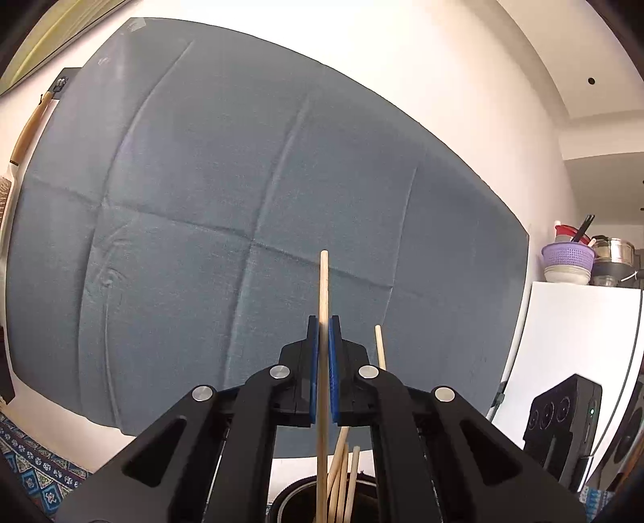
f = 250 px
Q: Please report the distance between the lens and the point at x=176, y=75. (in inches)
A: about 8.5 inches
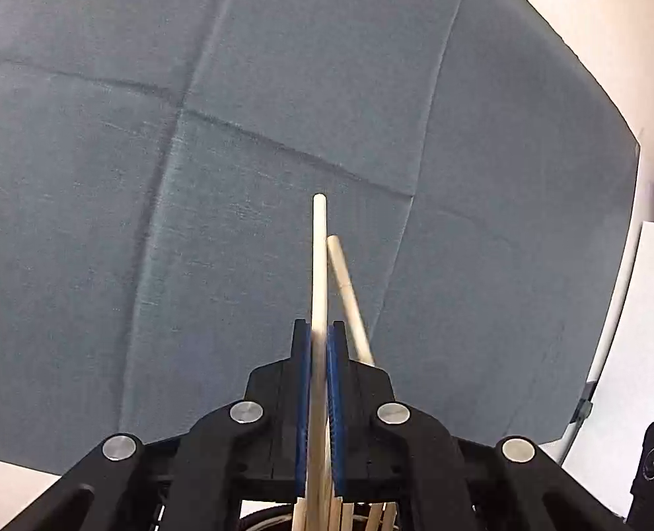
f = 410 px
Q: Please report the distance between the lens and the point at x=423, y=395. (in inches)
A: about 16.5 inches
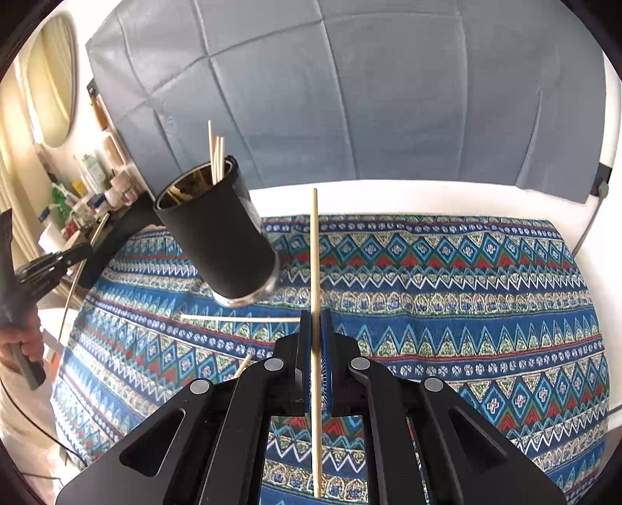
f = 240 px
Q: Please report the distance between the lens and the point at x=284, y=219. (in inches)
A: about 16.4 inches
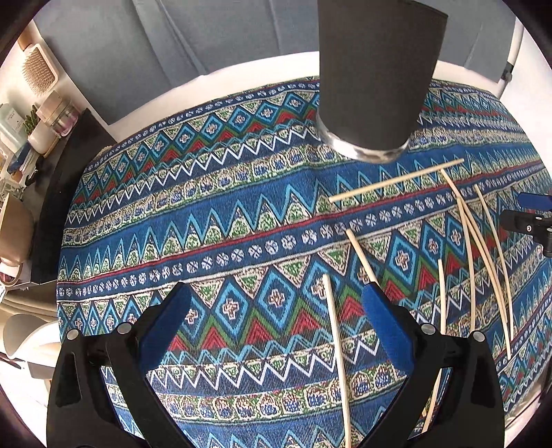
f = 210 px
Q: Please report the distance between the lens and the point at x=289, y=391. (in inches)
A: about 4.9 inches
